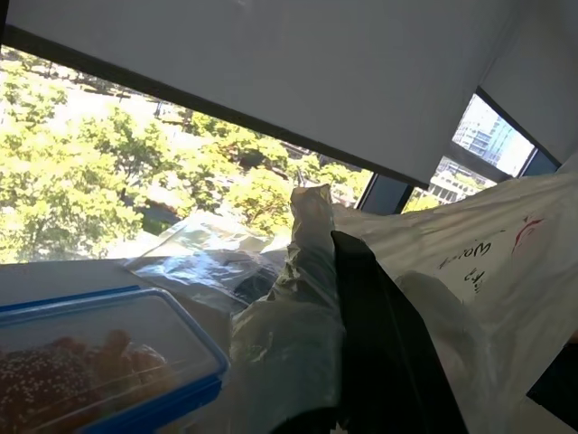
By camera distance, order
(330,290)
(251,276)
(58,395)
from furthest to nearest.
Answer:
(251,276), (58,395), (330,290)

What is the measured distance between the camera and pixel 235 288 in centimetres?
58.6

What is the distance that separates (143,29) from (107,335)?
40.3cm

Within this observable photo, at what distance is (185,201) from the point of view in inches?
32.70

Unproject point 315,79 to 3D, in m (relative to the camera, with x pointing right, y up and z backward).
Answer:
(0.051, 0.269, -0.688)

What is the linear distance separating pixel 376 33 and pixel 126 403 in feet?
2.44

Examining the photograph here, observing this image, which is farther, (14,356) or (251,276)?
(251,276)

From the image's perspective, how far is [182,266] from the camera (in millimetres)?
619

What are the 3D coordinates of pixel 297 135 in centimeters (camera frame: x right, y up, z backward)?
(1.7, 17.3, -74.6)

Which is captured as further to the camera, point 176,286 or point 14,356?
point 176,286

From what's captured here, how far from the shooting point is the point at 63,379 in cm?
25.2

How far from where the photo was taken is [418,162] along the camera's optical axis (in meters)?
0.98

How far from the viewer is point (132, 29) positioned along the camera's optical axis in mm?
472

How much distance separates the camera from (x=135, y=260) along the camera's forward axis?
1.960ft

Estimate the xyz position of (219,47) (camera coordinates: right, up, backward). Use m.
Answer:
(-0.110, 0.270, -0.560)

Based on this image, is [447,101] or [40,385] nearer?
[40,385]

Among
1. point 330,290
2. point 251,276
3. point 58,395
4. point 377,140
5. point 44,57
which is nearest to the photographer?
point 330,290

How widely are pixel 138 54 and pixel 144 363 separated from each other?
0.41m

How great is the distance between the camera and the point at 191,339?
0.34 meters

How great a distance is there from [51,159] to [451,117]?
0.94 metres

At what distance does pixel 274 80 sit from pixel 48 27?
0.34 m

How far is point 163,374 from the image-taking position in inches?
11.43

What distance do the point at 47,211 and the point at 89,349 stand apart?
51.7 centimetres
